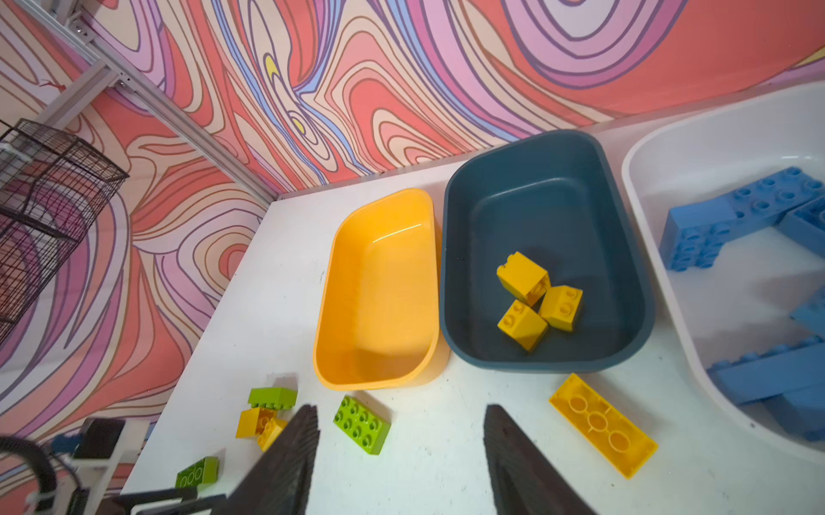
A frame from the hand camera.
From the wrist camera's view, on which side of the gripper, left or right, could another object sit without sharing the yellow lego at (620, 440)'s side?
Left.
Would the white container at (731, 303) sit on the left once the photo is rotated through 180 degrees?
Yes.
